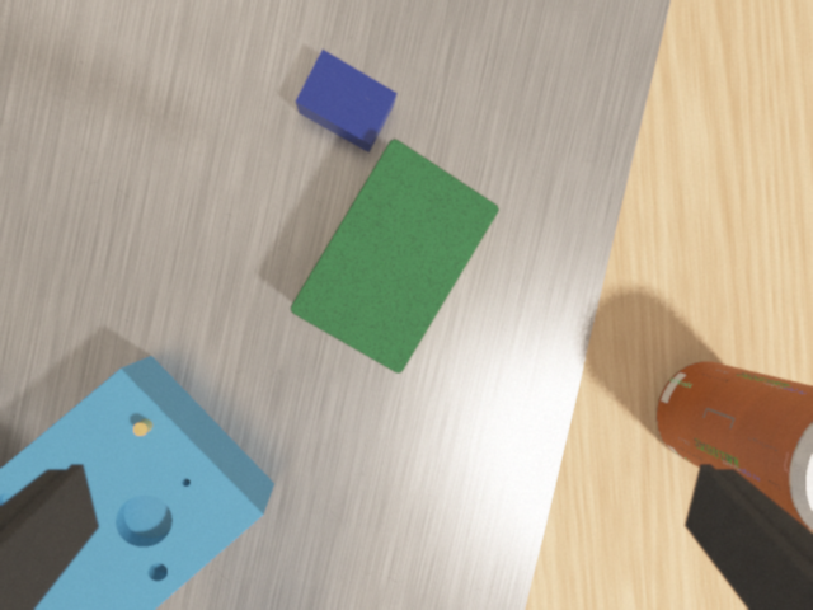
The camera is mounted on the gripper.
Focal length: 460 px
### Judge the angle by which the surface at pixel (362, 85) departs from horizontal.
0 degrees.

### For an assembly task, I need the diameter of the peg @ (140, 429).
0.7 centimetres.

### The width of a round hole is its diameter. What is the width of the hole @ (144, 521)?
3.0 centimetres.

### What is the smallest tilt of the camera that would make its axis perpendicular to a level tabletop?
8 degrees.

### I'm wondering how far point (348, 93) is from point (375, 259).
10.2 centimetres.

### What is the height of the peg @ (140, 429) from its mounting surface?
0.7 centimetres.

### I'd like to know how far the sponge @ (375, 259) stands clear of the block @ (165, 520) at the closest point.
8.9 centimetres.

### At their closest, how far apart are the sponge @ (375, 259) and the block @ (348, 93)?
1.0 centimetres.

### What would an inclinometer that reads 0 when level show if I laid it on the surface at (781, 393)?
90 degrees.

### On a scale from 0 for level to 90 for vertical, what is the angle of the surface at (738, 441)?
90 degrees.

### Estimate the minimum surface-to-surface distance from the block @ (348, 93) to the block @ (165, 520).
17.8 centimetres.

